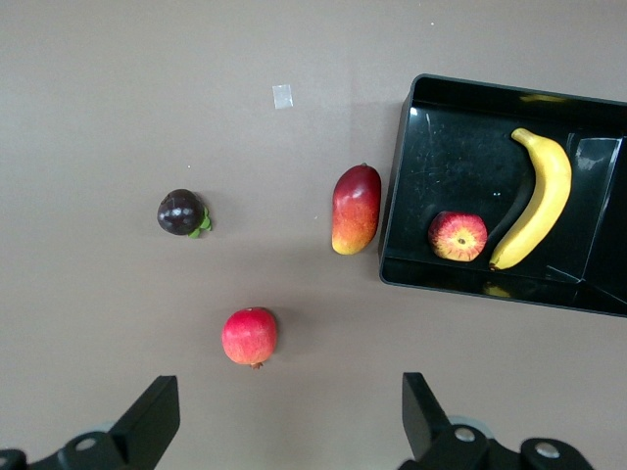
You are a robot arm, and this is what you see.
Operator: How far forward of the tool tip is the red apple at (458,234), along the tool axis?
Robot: roughly 327 mm
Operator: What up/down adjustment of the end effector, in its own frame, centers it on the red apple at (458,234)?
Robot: up by 40 mm
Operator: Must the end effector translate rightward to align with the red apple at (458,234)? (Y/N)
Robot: Y
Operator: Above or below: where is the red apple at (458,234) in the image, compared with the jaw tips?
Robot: above
